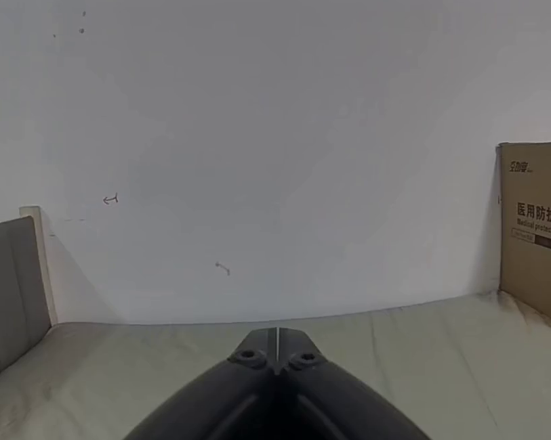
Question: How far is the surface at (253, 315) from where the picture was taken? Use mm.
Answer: About 1189 millimetres.

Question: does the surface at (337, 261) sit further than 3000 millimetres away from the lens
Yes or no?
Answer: No.

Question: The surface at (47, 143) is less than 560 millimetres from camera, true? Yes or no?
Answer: No.

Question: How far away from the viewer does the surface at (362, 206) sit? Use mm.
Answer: About 1150 millimetres.

